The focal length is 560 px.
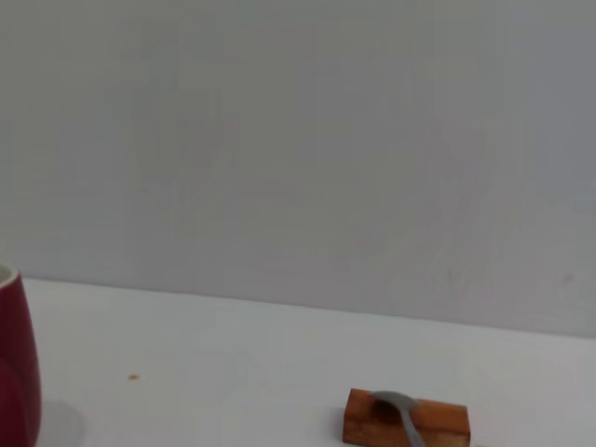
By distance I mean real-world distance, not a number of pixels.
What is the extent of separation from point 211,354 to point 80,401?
93 mm

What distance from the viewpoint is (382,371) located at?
14.72 inches

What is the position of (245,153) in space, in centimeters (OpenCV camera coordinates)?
(-4.8, -5.9, 46.3)

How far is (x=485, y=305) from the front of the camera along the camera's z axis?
465 millimetres

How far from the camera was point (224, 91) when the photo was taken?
45.2 cm

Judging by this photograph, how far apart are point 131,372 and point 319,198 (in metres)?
0.199

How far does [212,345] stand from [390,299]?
160mm

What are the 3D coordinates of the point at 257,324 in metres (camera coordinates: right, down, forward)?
(-0.037, 0.078, 0.441)

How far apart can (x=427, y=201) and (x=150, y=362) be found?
9.50 inches

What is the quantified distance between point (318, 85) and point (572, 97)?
18.7cm

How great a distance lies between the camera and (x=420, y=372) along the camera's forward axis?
1.234ft

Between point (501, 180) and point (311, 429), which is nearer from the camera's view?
point (311, 429)

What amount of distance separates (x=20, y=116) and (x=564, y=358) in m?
0.477

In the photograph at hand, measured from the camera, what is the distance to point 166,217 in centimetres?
48.8

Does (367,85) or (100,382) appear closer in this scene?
(100,382)

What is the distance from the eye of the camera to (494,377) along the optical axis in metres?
0.376

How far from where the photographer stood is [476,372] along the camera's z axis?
382mm

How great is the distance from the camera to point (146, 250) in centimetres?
49.8

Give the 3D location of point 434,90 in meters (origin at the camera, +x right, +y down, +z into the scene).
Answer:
(0.099, -0.102, 0.430)

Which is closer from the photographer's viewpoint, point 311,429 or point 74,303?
point 311,429

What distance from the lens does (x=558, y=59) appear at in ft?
1.356
